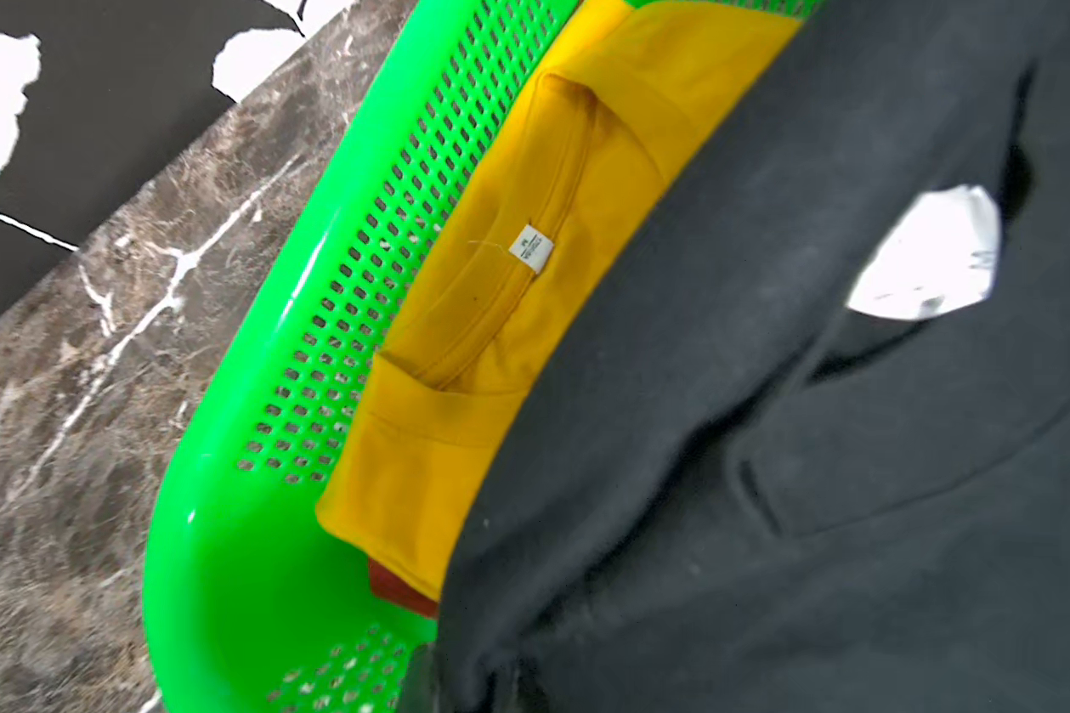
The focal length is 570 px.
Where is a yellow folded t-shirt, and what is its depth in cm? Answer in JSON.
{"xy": [449, 435], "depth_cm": 22.7}
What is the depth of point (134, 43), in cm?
35.2
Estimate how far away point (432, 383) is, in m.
0.236
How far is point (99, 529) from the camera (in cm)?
33.4
